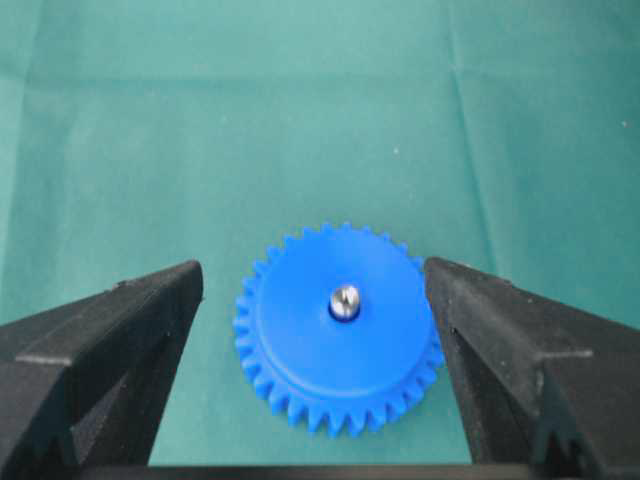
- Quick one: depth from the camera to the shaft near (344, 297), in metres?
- 0.265 m
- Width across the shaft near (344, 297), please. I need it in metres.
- 0.012 m
